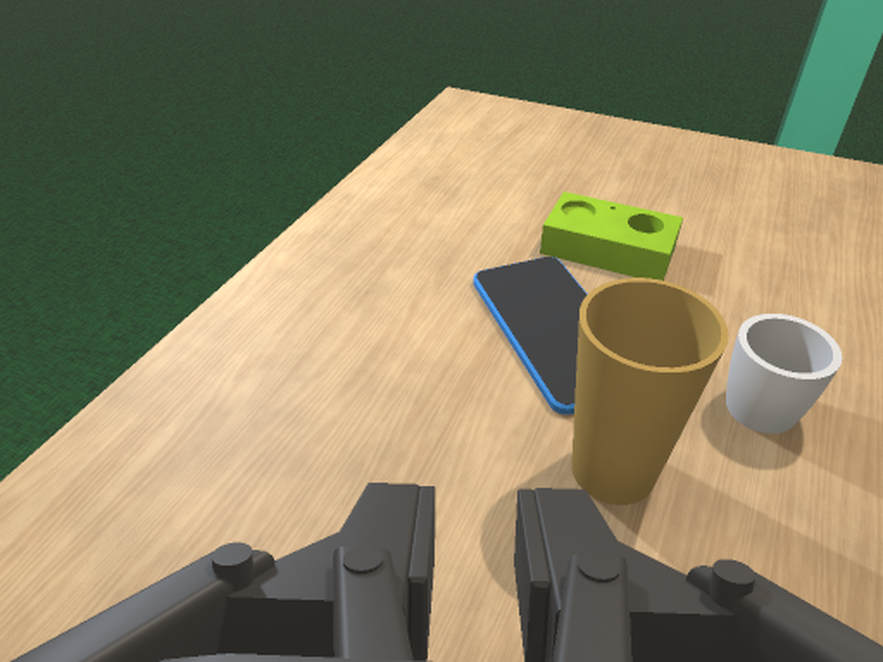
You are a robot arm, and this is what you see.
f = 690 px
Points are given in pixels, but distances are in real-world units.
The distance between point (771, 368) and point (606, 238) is 173 millimetres.
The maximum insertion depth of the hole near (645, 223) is 14 millimetres.
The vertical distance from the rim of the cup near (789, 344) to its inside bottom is 46 millimetres.
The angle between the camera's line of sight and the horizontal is 41 degrees.
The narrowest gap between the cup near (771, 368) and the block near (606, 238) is 101 millimetres.
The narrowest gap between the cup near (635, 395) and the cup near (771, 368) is 54 millimetres.
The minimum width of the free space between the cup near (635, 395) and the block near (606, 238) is 157 millimetres.
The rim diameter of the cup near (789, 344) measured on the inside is 45 millimetres.
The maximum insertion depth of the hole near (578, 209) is 5 millimetres.
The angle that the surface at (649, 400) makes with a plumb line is 5 degrees.
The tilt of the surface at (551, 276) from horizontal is 0 degrees.
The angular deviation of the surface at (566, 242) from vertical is 0 degrees.
